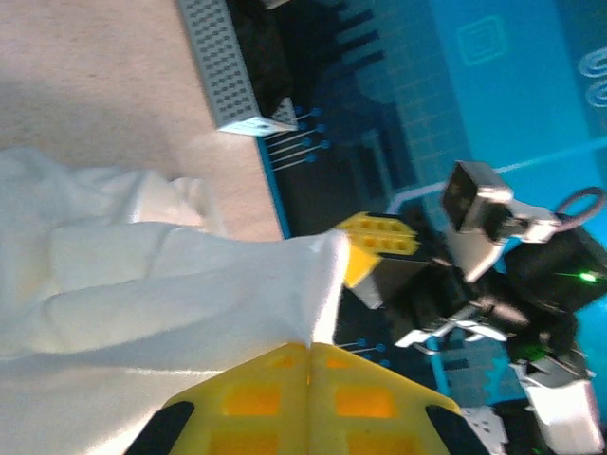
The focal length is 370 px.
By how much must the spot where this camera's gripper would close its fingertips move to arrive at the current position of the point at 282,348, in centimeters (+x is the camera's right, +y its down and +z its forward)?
(-0.6, -0.6, -0.8)

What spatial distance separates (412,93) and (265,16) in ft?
1.072

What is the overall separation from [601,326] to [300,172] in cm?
65.6

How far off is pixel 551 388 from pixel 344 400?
355 mm

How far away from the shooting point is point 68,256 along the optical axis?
11.22 inches

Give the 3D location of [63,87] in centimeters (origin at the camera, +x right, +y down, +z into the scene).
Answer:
(-24.4, -14.2, 37.1)

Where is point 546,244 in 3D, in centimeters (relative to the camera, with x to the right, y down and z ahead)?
(18.6, 1.3, 28.0)

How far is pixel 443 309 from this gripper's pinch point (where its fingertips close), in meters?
0.195

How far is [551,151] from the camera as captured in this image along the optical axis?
667 mm

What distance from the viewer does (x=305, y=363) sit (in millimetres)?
78

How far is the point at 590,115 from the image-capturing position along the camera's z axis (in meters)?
0.641

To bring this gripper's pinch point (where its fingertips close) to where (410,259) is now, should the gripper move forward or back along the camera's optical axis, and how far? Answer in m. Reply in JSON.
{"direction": "forward", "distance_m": 0.162}

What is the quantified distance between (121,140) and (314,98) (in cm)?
47.4

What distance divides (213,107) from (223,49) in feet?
0.308

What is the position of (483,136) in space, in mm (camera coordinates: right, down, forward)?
(344, -172, 702)

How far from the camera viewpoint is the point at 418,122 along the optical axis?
29.05 inches

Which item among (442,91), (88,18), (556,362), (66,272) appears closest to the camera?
(66,272)

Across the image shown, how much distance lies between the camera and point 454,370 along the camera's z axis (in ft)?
2.488

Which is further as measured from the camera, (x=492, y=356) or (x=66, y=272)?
(x=492, y=356)

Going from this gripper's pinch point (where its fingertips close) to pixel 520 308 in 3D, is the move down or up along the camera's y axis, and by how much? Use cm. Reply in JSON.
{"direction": "down", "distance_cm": 3.4}

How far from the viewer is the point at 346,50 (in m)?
0.768

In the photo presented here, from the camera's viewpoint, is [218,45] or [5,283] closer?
[5,283]

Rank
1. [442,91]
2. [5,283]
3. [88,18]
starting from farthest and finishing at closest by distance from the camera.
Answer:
[442,91]
[88,18]
[5,283]

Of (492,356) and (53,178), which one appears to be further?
(492,356)

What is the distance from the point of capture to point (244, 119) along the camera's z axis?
61.7 centimetres

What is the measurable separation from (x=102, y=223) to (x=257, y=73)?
49.2 centimetres

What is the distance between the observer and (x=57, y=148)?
1.143 feet
